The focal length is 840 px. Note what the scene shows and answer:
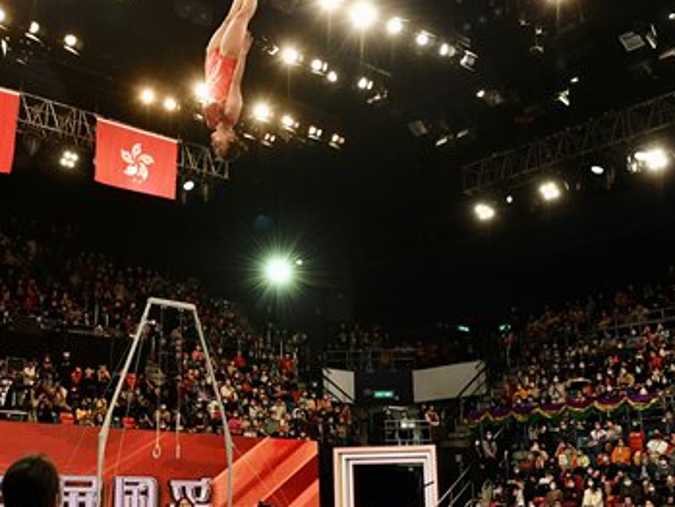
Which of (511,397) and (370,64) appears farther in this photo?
(511,397)

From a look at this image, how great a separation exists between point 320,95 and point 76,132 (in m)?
5.77

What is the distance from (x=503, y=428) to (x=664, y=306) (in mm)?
5143

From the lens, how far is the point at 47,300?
19.8 meters

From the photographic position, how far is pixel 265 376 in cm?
2053

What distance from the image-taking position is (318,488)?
18.0 m

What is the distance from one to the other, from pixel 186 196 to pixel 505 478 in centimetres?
1118

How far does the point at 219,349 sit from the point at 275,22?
28.3 ft

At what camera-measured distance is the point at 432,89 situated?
793 inches

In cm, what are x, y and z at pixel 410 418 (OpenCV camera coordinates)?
(174, 394, 2047)

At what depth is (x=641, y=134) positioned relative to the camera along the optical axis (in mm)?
18928

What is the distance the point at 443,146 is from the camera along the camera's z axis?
2273 cm

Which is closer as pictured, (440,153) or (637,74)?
(637,74)

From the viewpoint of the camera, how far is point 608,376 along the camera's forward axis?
62.3 ft

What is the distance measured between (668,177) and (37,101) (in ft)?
51.2

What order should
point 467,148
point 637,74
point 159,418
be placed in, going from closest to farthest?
point 159,418 < point 637,74 < point 467,148

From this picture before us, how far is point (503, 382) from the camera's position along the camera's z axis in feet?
72.4

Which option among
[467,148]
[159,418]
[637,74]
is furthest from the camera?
[467,148]

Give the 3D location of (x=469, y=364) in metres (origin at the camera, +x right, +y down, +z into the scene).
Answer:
(3.56, 3.01, 23.31)

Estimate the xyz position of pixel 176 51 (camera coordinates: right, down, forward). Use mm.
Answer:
(-3297, -4151, 17035)

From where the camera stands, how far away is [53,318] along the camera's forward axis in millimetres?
18863

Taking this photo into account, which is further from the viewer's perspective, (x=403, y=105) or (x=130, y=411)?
(x=403, y=105)

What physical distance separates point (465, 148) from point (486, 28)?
273 inches
